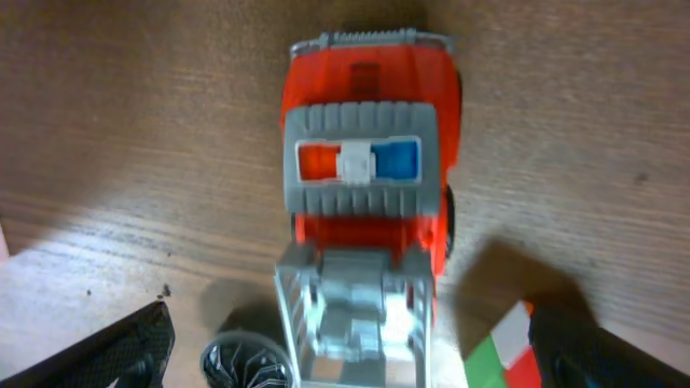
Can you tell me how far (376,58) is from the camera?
105 mm

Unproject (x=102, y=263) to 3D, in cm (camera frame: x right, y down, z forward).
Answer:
(-13.9, 4.1, 20.2)

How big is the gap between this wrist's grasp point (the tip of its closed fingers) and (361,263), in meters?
0.016

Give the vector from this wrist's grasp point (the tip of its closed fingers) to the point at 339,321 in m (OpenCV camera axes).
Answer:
(-0.001, 0.002, 0.005)

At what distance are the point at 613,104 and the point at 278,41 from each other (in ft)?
0.455

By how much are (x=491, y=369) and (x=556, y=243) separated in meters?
0.069

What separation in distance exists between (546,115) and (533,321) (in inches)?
3.52

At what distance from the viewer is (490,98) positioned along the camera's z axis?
5.66 inches

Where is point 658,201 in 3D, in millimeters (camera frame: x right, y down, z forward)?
(135, 4, 148)

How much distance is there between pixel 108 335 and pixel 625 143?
187mm

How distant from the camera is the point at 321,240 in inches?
4.06

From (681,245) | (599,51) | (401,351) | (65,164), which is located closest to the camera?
(401,351)

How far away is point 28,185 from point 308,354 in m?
0.190

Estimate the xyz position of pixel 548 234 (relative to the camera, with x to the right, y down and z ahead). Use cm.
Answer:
(9.5, 1.9, 16.0)

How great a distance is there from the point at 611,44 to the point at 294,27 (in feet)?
0.405

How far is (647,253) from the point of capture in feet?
0.512

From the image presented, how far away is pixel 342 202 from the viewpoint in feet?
0.323

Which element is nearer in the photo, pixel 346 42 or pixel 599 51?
pixel 346 42

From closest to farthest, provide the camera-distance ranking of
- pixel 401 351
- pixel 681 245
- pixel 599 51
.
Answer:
pixel 401 351
pixel 599 51
pixel 681 245

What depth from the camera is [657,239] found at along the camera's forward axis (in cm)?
15.3

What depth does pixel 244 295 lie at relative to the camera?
0.195m

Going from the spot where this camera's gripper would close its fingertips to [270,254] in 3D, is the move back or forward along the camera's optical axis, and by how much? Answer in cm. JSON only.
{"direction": "forward", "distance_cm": 8.9}

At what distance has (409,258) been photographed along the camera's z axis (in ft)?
0.317

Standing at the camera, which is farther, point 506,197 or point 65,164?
point 65,164

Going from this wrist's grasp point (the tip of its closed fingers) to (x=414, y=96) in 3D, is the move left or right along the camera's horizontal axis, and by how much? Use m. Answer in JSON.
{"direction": "right", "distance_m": 0.021}

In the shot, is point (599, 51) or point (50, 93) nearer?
point (599, 51)

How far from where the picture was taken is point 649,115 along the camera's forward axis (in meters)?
0.138
